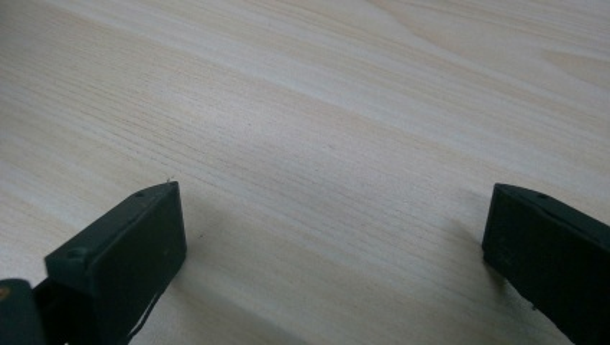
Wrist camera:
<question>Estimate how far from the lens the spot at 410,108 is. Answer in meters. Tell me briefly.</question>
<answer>About 0.123 m from the camera.</answer>
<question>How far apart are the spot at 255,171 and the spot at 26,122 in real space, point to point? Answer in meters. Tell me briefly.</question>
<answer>Around 0.094 m.</answer>
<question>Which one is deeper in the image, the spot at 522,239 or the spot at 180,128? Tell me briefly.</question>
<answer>Farther: the spot at 180,128</answer>
